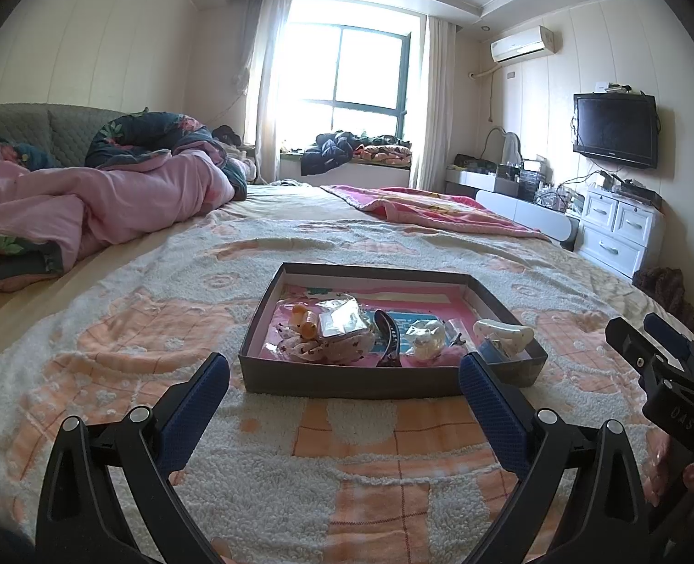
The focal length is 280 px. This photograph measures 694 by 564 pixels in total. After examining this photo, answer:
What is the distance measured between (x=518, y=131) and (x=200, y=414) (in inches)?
122.56

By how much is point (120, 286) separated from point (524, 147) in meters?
3.023

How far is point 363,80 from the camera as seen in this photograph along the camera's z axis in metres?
2.894

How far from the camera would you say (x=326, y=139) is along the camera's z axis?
275.4cm

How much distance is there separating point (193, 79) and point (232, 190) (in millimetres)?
2331

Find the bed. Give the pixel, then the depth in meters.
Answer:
(114, 336), 0.261 meters

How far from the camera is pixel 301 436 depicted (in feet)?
0.612

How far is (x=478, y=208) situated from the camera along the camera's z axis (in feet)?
4.969

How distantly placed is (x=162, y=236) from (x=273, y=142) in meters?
2.175

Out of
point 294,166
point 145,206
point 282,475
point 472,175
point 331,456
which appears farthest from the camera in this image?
point 294,166

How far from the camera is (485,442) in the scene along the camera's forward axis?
181 millimetres

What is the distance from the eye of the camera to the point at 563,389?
0.227 metres

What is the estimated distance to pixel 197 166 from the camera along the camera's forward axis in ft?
2.493

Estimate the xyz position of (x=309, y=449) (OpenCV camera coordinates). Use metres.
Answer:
(-0.026, 0.120, 0.175)

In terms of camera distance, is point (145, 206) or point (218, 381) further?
point (145, 206)

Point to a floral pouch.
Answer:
(329, 347)

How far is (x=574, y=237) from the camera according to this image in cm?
137.0

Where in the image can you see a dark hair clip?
[391,340]

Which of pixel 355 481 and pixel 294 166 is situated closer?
pixel 355 481

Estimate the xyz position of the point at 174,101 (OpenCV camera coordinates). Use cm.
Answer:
(-168.6, -177.2, 197.2)
